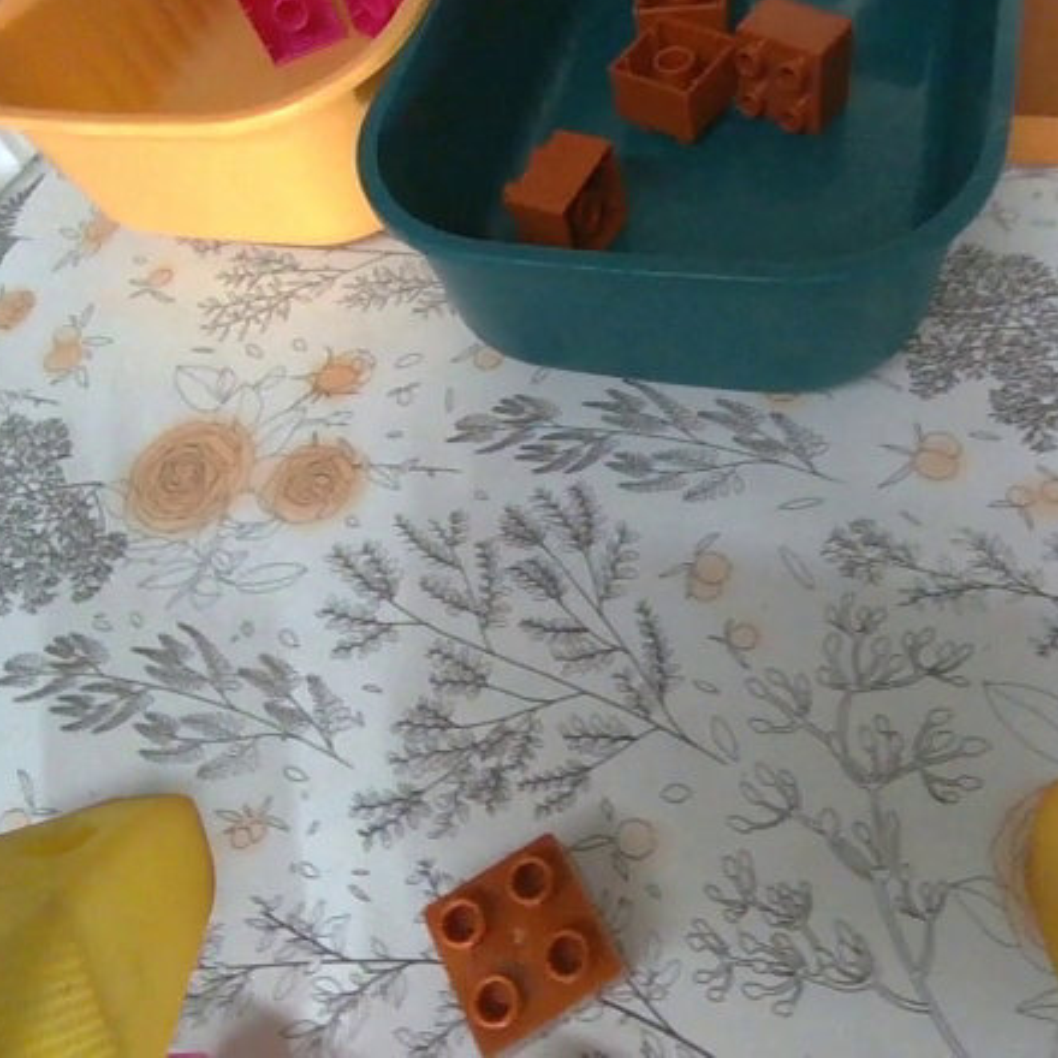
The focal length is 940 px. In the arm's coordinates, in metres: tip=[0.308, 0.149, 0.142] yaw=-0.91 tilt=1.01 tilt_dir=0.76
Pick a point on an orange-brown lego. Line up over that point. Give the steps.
Orange-brown lego: at (522, 943)
Spot straight below the gripper: (710, 959)
Gap right in the picture ≈ -0.036 m
Gap up in the picture ≈ 0.001 m
Picture right, in the arm's axes = (cos(yaw), sin(yaw)) = (cos(-0.91), sin(-0.91)) = (0.614, -0.790)
Picture up, in the arm's axes = (-sin(yaw), cos(yaw)) = (0.790, 0.614)
Move = gap right * picture right + gap up * picture up = -0.036 * (0.614, -0.790) + 0.001 * (0.790, 0.614) = (-0.021, 0.029) m
Goal = tip + move = (0.308, 0.149) + (-0.021, 0.029) = (0.287, 0.178) m
Length of the move = sqrt((-0.021)^2 + 0.029^2) = 0.036 m
Lined up already (within 0.02 m)? 0.036 >= 0.02, so no
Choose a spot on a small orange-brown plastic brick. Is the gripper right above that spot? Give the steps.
Small orange-brown plastic brick: at (566, 203)
Spot straight below the gripper: (710, 959)
Gap right in the picture ≈ -0.025 m
Gap up in the picture ≈ 0.191 m
Picture right, in the arm's axes = (cos(yaw), sin(yaw)) = (cos(-0.91), sin(-0.91)) = (0.614, -0.790)
Picture up, in the arm's axes = (-sin(yaw), cos(yaw)) = (0.790, 0.614)
Move = gap right * picture right + gap up * picture up = -0.025 * (0.614, -0.790) + 0.191 * (0.790, 0.614) = (0.136, 0.137) m
Goal = tip + move = (0.308, 0.149) + (0.136, 0.137) = (0.444, 0.286) m
Length of the move = sqrt(0.136^2 + 0.137^2) = 0.193 m
Lined up (within 0.02 m)? 0.193 >= 0.02, so no
